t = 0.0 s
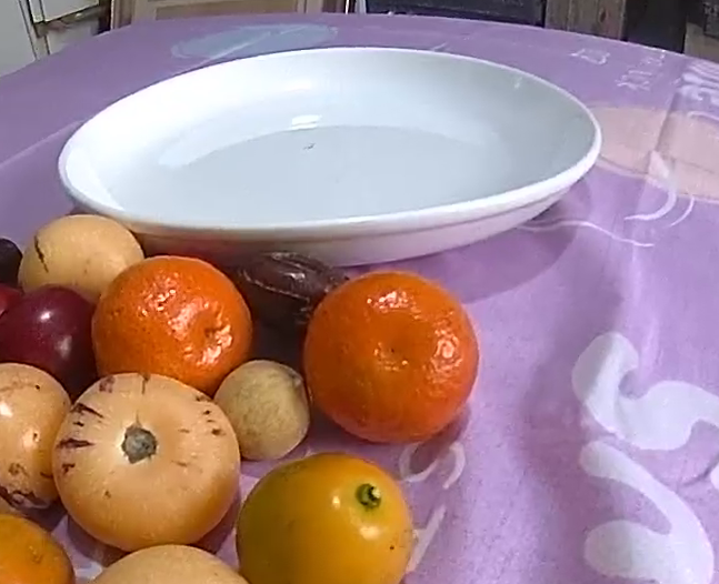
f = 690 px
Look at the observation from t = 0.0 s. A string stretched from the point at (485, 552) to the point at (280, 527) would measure 57 mm.
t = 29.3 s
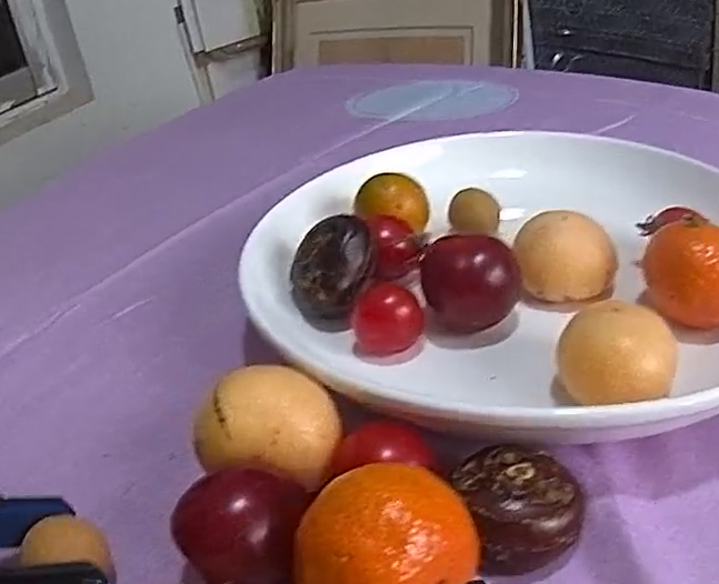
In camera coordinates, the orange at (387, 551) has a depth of 151 mm.
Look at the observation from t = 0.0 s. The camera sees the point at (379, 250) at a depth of 240 mm.
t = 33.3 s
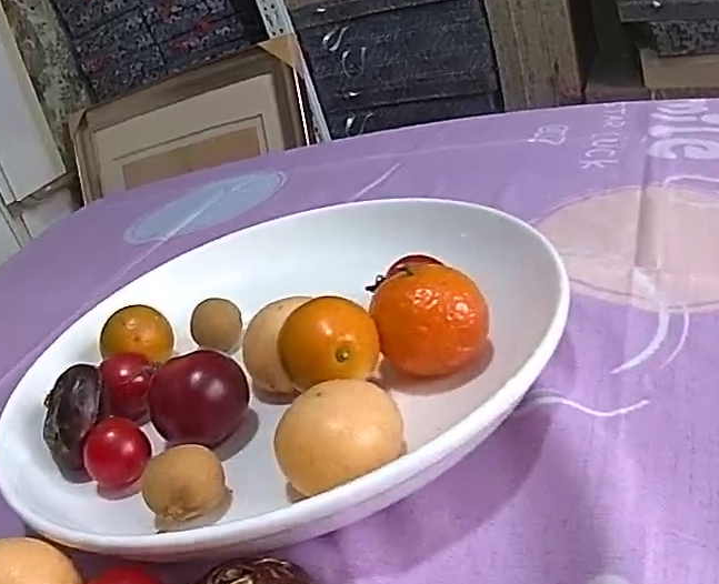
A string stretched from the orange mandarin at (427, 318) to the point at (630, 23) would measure 1186 mm.
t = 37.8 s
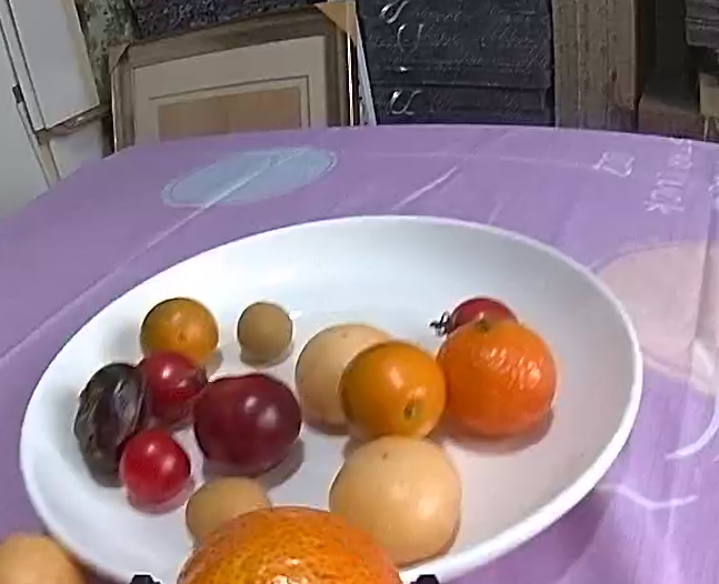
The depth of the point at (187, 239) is 512 mm.
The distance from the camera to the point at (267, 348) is 318 mm.
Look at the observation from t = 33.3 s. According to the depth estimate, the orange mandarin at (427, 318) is 253 mm from the camera.
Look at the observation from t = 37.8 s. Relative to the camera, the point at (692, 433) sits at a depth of 256 mm.
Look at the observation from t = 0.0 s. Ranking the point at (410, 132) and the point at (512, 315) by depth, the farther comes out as the point at (410, 132).
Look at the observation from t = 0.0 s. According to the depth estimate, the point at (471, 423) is 195 mm from the camera.
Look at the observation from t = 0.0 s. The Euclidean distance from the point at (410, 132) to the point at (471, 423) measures 225 mm.
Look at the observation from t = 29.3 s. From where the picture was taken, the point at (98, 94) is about 1425 mm away.
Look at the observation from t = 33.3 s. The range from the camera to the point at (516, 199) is 445 mm.
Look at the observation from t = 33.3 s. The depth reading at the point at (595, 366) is 264 mm.
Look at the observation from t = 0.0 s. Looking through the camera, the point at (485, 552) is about 158 mm away.
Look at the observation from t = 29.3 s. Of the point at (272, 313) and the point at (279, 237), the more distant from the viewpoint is the point at (279, 237).
